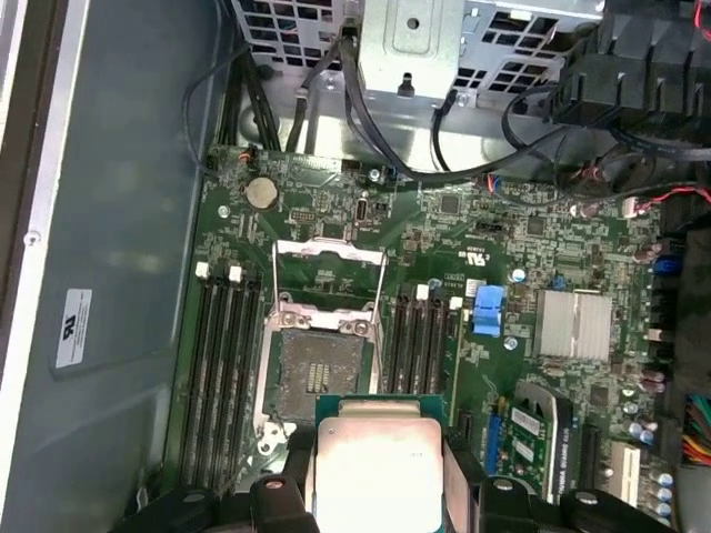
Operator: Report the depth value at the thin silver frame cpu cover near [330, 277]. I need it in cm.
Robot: 28.5 cm.
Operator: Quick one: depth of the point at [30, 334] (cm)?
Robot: 13.2 cm.
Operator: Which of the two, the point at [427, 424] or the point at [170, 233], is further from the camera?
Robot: The point at [170, 233].
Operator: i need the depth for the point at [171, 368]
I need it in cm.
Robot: 27.3 cm.
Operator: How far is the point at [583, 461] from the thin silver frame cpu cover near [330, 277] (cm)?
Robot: 19.8 cm.
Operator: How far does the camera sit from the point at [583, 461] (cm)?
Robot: 27.5 cm.
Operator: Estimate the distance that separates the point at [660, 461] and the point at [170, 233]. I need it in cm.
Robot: 33.5 cm.
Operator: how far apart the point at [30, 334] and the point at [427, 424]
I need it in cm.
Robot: 12.9 cm.
